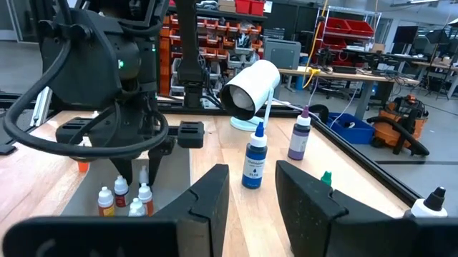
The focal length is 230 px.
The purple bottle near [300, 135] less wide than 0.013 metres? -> No
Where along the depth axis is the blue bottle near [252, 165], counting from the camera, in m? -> 0.369 metres
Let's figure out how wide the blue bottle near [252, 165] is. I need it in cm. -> 3.3 centimetres
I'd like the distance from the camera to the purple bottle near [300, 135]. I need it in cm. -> 46.0 centimetres
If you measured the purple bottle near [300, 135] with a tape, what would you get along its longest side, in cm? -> 11.4 centimetres
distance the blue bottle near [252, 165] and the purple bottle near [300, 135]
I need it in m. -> 0.145 metres
